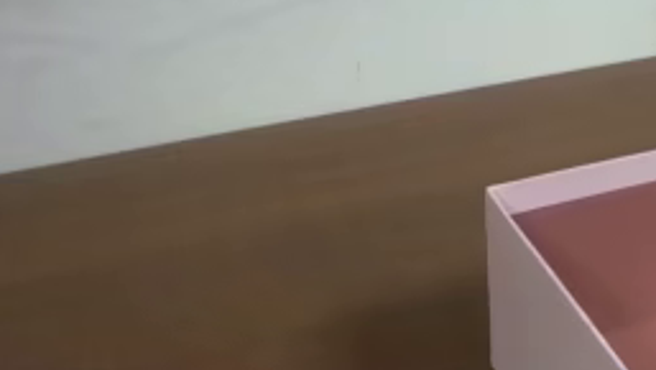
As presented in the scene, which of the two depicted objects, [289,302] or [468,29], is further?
[468,29]

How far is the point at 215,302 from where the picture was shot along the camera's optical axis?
45.0 cm

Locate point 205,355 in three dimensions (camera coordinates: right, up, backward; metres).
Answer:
(-0.057, -0.083, -0.411)

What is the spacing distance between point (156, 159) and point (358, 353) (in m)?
0.28

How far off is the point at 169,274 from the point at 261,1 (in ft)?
0.72

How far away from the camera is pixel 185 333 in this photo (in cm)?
43.1

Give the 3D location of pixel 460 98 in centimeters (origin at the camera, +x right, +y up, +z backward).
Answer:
(10.5, 6.7, -64.4)

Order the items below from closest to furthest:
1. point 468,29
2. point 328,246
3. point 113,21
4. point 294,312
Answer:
point 294,312, point 328,246, point 113,21, point 468,29

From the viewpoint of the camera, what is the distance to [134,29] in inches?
23.62

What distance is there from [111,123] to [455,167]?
0.25 metres

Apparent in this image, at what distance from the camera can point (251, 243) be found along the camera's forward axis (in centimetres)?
49.8

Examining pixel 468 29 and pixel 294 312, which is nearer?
pixel 294 312

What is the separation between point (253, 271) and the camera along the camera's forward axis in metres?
0.47

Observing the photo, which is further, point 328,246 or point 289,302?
point 328,246

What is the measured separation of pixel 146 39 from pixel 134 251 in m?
0.17

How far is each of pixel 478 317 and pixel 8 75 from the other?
1.218ft

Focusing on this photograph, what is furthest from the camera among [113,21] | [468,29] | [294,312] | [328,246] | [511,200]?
[468,29]

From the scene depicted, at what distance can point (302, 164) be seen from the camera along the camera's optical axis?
0.58m

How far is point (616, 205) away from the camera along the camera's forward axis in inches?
13.19

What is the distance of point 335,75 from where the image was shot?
2.092 ft

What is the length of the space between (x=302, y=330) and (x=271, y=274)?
5.7 centimetres

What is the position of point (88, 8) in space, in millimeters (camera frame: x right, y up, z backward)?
(-154, 115, -589)

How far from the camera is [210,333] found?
428 millimetres
